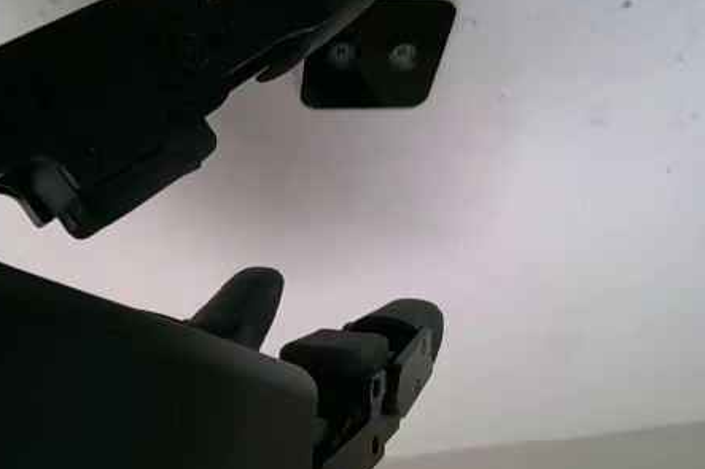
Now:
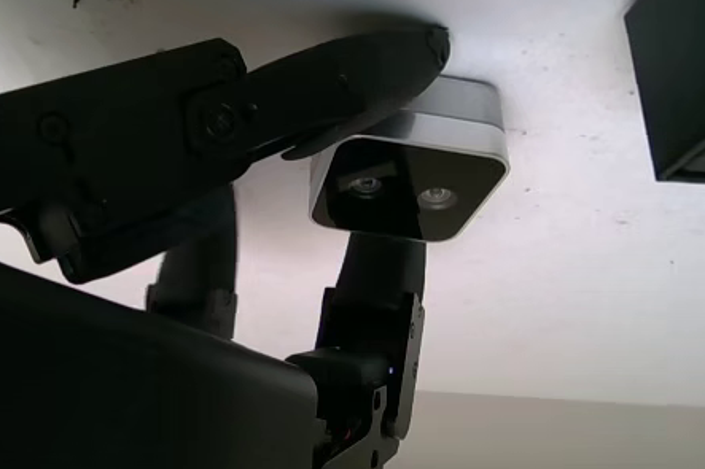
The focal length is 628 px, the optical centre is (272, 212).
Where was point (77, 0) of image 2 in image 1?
out of view
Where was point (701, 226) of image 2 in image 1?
[674, 113]
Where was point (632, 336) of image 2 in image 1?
[671, 299]
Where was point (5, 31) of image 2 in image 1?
out of view
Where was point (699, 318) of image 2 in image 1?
out of view
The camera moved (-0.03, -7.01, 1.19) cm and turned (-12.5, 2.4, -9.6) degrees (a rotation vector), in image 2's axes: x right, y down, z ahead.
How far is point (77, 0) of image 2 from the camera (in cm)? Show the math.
In image 1: out of view, so can't triangulate
Depth ≈ 13.9 cm
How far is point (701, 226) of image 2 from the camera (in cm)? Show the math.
In image 1: (674, 113)
Lens distortion: small
With the camera's turn undone = (674, 113) rotated by (12.5, -2.4, 9.6) degrees = (678, 41)
Parallax in y = 41 - 226 = -185 px
Pixels from centre = 41 - 212 = -171 px
Depth = (focal length × move down - pixels from centre × move ahead) / parallax = (628 × (-7.01) - (-171) × 1.19) / (-185) = (-4402.28 - (-203.49)) / (-185) = -4198.79 / (-185) = 22.7 cm
